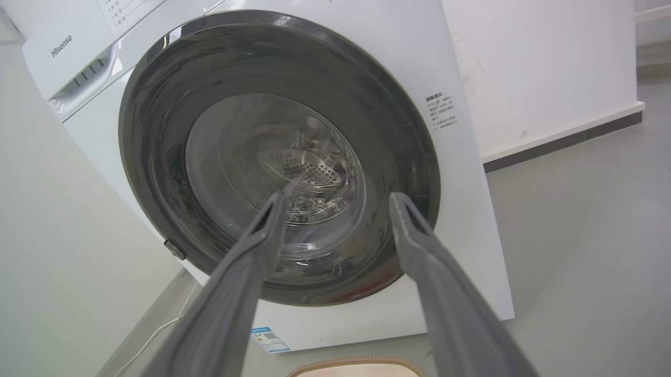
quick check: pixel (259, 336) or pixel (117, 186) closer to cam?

Pixel (117, 186).

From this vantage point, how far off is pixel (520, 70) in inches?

31.2 inches.

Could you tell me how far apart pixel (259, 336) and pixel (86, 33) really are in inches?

28.0 inches.

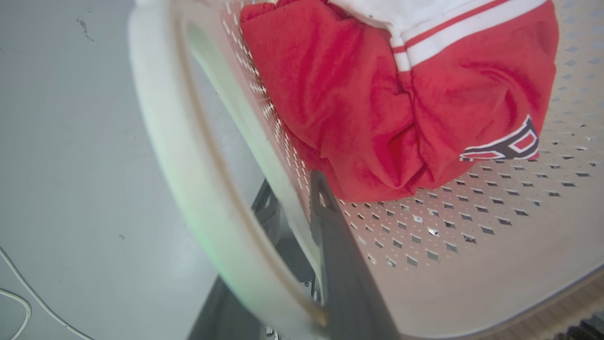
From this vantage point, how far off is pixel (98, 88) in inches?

16.1 inches.

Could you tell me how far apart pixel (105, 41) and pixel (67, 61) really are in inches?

3.1 inches.

